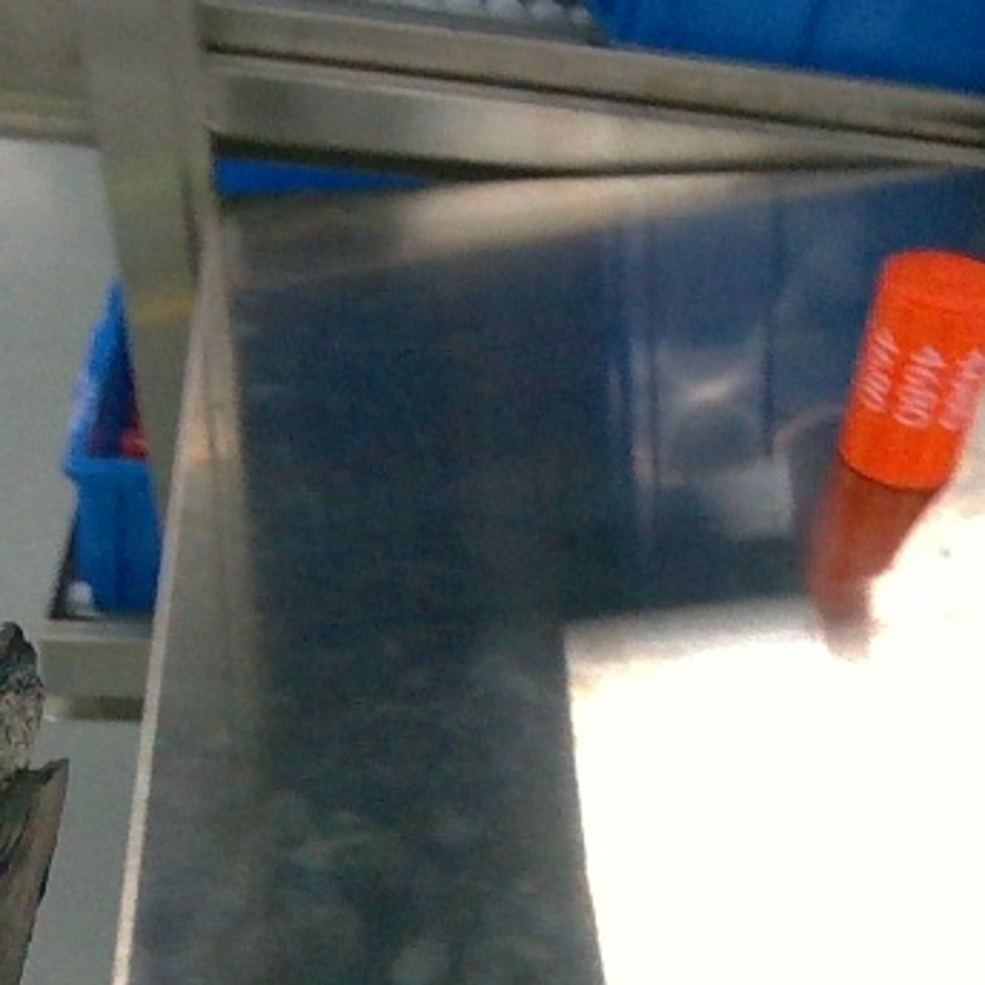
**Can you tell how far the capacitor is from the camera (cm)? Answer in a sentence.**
The z-distance from the camera to the capacitor is 43.2 centimeters.

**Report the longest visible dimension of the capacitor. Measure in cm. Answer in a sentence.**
Measured along its longest side, the capacitor is about 9.4 centimeters.

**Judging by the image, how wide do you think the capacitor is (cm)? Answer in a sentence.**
Width-wise, the capacitor comes in at 4.5 centimeters.

